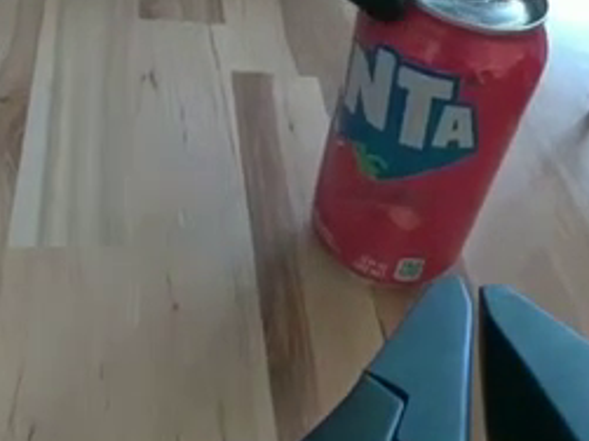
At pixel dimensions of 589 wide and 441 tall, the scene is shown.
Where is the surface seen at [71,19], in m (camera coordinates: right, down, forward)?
(-0.109, -0.100, 0.396)

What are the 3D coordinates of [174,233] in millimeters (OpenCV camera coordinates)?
(-45, 5, 311)

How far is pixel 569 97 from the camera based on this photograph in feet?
1.38

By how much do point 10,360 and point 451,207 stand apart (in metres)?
0.16

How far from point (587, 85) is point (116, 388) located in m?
0.32

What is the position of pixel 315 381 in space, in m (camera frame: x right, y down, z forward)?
(0.008, 0.056, 0.273)

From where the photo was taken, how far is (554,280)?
32.2 centimetres

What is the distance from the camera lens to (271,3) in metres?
0.44

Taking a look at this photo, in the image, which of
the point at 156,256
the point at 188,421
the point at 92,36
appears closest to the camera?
the point at 188,421

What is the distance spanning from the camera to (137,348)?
273mm

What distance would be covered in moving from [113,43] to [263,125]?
88mm

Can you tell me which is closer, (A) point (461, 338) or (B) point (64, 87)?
(A) point (461, 338)

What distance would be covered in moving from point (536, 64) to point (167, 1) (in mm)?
244

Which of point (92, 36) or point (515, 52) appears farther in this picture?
point (92, 36)

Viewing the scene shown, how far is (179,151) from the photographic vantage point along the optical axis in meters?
0.34

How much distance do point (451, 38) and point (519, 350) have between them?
0.534 ft

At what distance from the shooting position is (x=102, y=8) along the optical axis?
40.8 cm

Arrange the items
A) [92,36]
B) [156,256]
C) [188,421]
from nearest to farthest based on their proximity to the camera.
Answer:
[188,421]
[156,256]
[92,36]

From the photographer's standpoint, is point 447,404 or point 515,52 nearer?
point 447,404

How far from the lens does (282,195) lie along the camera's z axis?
1.095ft

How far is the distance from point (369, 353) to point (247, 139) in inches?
4.80

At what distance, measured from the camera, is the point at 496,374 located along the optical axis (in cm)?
8.5

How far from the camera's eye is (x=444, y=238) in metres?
0.29
